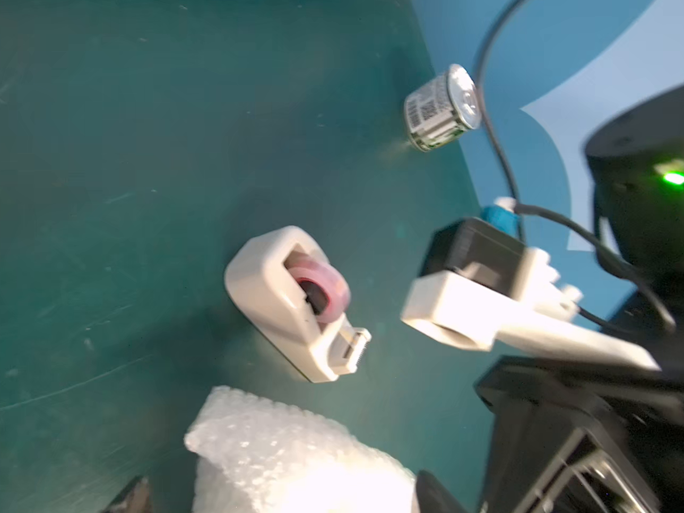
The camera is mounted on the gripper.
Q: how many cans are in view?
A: Just one
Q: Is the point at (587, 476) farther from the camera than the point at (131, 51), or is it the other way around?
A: The point at (131, 51).
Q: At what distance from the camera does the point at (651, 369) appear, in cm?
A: 15.7 centimeters.
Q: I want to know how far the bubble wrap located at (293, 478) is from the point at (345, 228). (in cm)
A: 21.6 centimeters.
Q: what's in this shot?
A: A tape dispenser, a can and some bubble wrap on a green tabletop, with parts of a robot arm at the right.
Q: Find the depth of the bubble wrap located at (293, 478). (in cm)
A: 16.5 centimeters.
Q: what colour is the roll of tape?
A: Pink
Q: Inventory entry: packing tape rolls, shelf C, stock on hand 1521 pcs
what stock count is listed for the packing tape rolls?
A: The listed stock is 1521 pcs.
